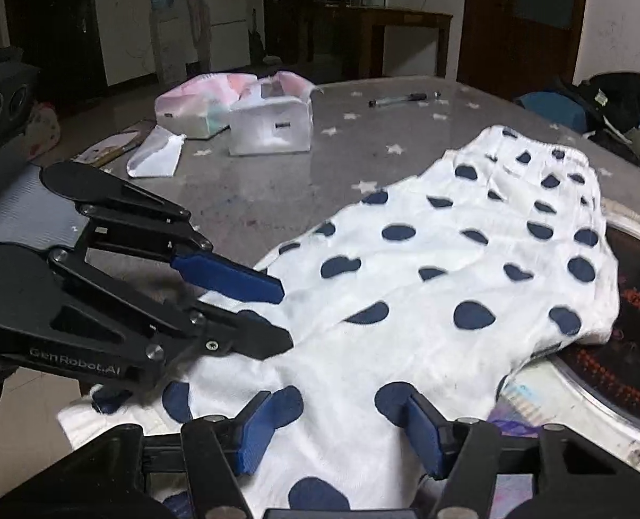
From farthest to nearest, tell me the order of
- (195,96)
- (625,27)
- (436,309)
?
(625,27) → (195,96) → (436,309)

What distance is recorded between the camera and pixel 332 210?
1.025 ft

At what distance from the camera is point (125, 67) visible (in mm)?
3841

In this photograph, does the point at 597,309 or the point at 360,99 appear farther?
the point at 360,99

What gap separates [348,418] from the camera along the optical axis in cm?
14.8

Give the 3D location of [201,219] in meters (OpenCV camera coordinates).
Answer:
(-0.097, -0.034, 0.313)

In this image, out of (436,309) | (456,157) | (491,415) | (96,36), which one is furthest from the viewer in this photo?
(96,36)

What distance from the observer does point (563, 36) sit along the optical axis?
1792 millimetres

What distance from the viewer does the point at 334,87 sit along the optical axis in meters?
0.648

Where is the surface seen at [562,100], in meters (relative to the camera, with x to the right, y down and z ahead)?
(0.940, -0.665, 1.262)

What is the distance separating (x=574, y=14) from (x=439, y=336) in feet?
7.961

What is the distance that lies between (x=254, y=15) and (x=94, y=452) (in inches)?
202.34

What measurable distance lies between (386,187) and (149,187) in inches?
9.08

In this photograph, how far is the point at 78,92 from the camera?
3661mm

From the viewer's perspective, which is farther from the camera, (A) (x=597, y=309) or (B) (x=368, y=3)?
(B) (x=368, y=3)

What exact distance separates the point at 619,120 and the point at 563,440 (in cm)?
176.4

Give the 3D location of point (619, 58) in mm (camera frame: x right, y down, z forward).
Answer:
(1558, -1151, 1455)

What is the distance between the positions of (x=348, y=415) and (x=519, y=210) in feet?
0.777

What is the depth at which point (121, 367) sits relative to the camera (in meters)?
0.122

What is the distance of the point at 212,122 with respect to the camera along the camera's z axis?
45.3cm

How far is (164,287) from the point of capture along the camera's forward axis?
9.91 inches

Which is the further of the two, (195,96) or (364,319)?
(195,96)

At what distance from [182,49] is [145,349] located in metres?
4.867
